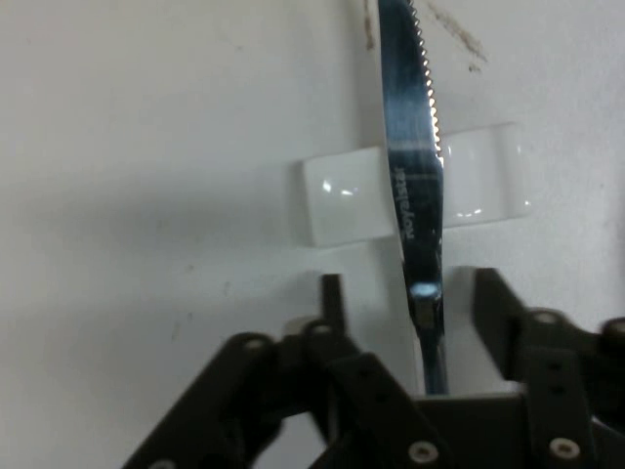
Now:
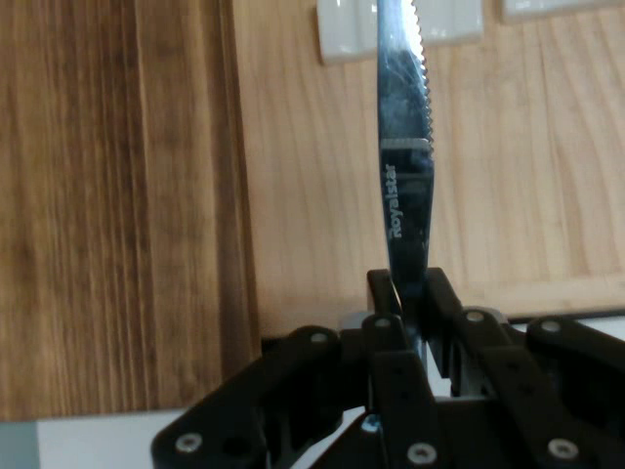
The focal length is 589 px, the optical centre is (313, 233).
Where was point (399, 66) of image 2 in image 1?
moved
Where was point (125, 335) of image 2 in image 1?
out of view
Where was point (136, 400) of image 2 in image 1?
out of view
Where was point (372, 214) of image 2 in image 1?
out of view
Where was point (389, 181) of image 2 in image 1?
moved
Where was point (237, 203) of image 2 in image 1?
out of view
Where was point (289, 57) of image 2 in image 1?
out of view
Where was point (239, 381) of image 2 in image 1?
on the gripper
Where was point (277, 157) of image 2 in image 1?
out of view
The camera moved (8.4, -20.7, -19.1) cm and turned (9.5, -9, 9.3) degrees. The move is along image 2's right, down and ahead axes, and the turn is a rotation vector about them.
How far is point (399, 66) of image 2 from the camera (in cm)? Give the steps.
In image 1: it moved, so can't triangulate
Depth by eye ~ 16.0 cm
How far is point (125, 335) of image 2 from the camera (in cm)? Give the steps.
In image 1: out of view, so can't triangulate
Depth by eye ~ 29.7 cm
